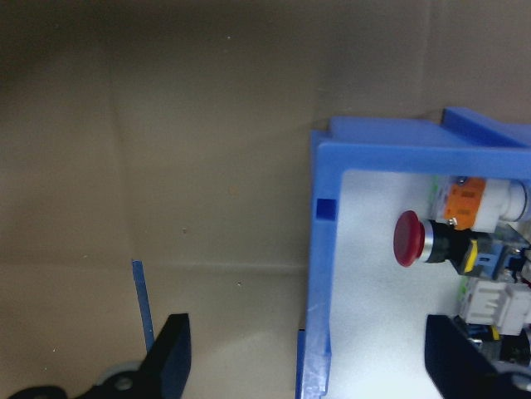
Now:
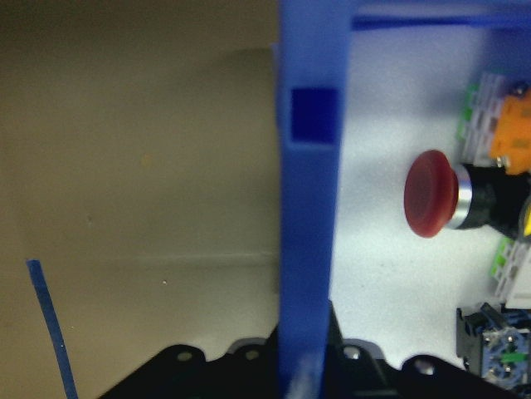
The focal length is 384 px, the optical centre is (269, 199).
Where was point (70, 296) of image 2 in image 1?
[162, 291]
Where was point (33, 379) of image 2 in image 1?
[123, 356]
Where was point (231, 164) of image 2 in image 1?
hidden
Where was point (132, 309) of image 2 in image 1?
[210, 306]
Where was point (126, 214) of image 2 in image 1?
[214, 230]
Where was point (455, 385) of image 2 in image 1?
on the gripper
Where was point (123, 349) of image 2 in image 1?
[198, 338]
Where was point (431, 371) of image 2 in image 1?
on the gripper
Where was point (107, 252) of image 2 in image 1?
[196, 258]
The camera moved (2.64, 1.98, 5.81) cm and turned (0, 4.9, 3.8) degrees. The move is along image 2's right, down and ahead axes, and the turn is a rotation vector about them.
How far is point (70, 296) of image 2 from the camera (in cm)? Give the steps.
Match in image 1: (162, 291)
Lens distortion: small
Corrected for the turn = (162, 291) rotated by (0, -4.9, -3.8) degrees = (132, 302)
Disparity in x = 132 − 70 = 62 px
Pixels from centre = 132 − 269 = -137 px
Depth = (focal length × move right − pixels from centre × move ahead) / disparity = (384 × 2.64 − (-137) × 5.81) / 62 = (1013.76 − (-795.97)) / 62 = 1809.73 / 62 = 29.2 cm
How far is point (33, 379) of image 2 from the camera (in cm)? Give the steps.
Match in image 1: (123, 356)
Lens distortion: small
Corrected for the turn = (123, 356) rotated by (0, -4.9, -3.8) degrees = (95, 372)
Disparity in x = 95 − 33 = 62 px
Pixels from centre = 95 − 269 = -174 px
Depth = (focal length × move right − pixels from centre × move ahead) / disparity = (384 × 2.64 − (-174) × 5.81) / 62 = (1013.76 − (-1010.94)) / 62 = 2024.7 / 62 = 32.7 cm
